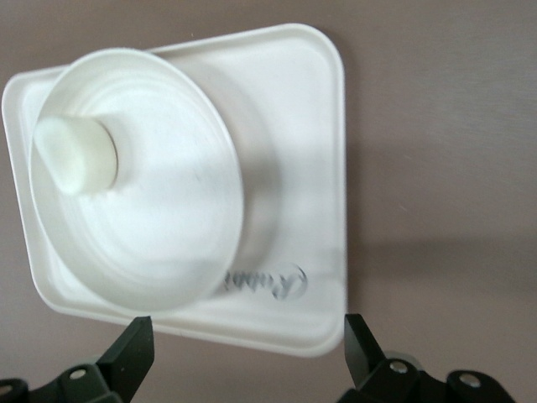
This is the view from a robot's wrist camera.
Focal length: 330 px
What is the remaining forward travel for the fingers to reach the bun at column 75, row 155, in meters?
About 0.085 m.
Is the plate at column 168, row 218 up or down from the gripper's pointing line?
Up.
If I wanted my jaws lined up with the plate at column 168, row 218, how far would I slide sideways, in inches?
Left 2.8 in.
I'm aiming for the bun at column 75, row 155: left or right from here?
Left.
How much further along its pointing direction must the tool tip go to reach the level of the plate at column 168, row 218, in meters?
About 0.103 m.
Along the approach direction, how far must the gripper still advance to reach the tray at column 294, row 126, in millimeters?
About 61 mm.
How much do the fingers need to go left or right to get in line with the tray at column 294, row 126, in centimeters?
Right 2.7 cm.
